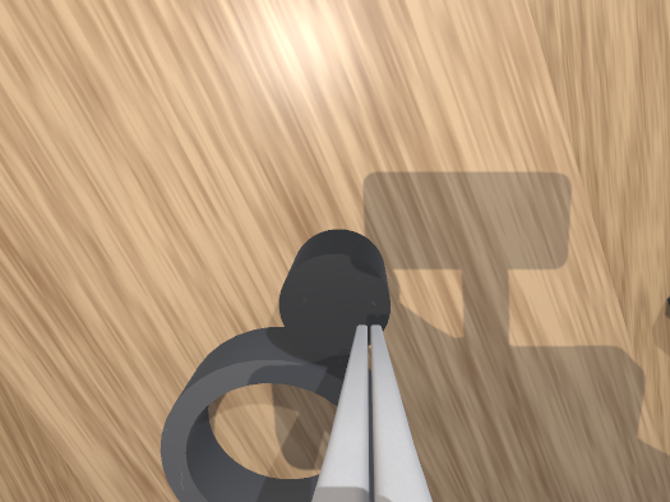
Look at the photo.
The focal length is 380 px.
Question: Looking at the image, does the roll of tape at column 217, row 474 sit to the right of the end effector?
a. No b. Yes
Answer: a

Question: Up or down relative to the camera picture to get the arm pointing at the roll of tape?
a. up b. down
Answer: b

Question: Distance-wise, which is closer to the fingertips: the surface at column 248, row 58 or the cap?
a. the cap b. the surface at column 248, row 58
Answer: a

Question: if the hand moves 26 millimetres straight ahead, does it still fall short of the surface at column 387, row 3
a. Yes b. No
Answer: a

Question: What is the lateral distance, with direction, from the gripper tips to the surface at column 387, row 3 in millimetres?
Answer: Right by 6 millimetres.

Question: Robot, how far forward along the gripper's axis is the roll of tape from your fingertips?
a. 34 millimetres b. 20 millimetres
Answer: a

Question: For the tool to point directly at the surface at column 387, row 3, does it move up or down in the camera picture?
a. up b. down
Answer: a

